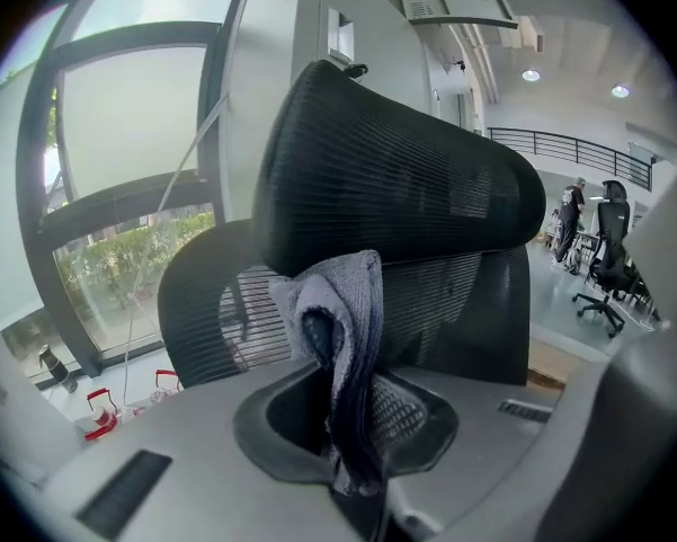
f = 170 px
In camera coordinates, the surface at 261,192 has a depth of 8.6cm.
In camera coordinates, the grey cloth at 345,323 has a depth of 8.1cm.
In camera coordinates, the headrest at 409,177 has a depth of 12.1cm.
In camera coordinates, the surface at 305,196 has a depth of 9.2cm.
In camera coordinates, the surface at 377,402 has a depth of 7.7cm.
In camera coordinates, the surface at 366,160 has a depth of 10.1cm.
